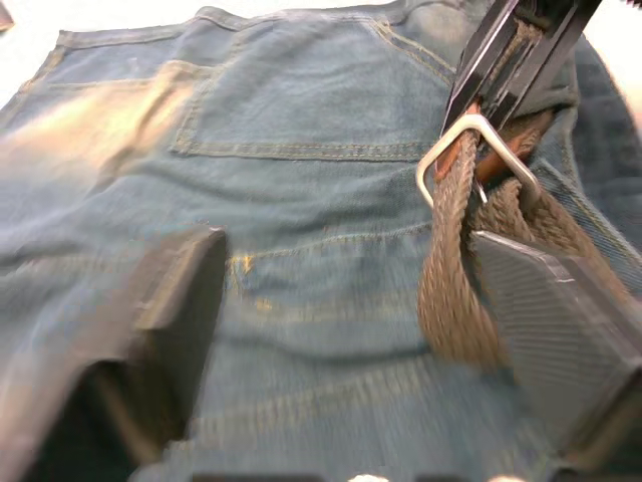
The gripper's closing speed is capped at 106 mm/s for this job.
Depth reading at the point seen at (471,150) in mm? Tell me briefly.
Estimated at 155 mm.
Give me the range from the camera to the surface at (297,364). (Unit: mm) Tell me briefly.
Estimated at 167 mm.
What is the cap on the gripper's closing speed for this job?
The gripper's closing speed is capped at 106 mm/s.
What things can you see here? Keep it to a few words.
Blue denim, a brown woven strap, a metal loop, dark gripper jaws
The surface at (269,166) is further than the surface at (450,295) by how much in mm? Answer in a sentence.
It's 101 mm farther away.
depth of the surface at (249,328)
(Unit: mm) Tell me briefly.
Close to 180 mm.
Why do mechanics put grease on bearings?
Grease reduces friction and wear between the moving parts and helps keep out dirt and moisture.
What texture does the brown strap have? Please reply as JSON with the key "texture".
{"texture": "woven"}
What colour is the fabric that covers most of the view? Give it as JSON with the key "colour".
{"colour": "blue"}
